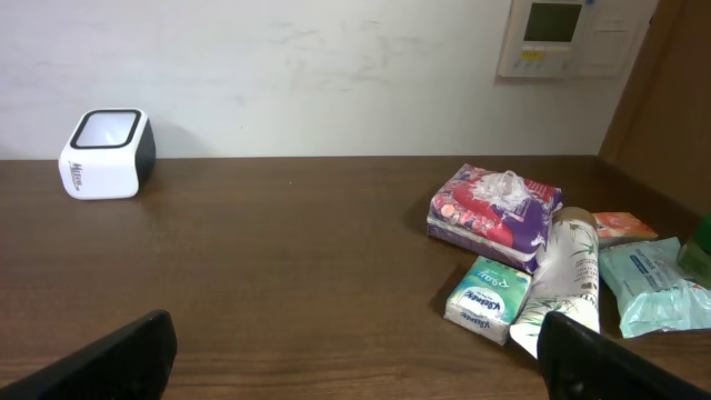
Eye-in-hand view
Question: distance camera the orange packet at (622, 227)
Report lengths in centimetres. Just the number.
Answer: 41.6

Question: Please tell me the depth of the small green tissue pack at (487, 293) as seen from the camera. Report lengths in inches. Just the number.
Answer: 12.5

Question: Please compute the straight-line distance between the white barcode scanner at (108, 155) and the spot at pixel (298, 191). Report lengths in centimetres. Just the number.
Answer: 24.7

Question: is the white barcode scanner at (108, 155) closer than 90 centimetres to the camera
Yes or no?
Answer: yes

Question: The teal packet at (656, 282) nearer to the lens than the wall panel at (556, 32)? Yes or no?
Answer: yes

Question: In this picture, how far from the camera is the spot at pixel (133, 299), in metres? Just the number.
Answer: 0.328

